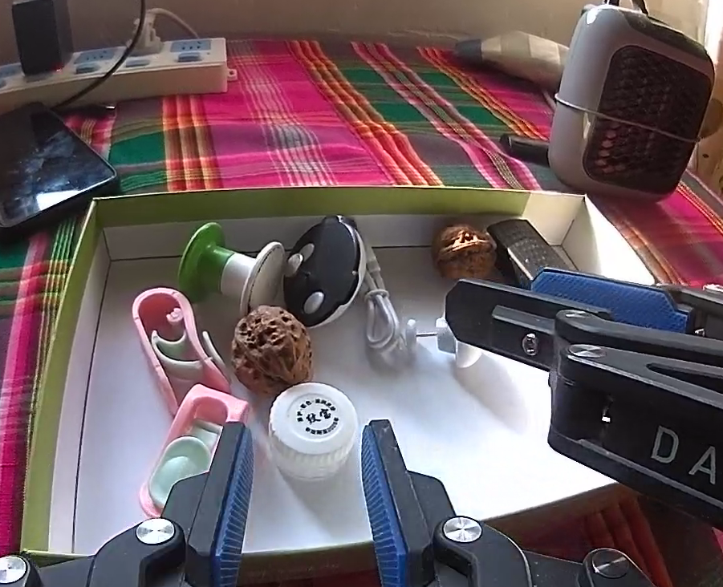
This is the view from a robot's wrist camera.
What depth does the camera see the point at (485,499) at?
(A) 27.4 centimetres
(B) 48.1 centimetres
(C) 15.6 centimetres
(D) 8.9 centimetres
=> C
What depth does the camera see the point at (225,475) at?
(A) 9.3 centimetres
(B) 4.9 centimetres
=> A
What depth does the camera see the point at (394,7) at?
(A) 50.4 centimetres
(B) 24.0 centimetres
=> A
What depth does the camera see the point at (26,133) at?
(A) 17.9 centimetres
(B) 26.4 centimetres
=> B
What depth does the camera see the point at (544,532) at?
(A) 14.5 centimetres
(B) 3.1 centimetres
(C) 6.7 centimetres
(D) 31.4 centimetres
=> A
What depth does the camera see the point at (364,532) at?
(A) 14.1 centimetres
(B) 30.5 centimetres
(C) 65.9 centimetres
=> A
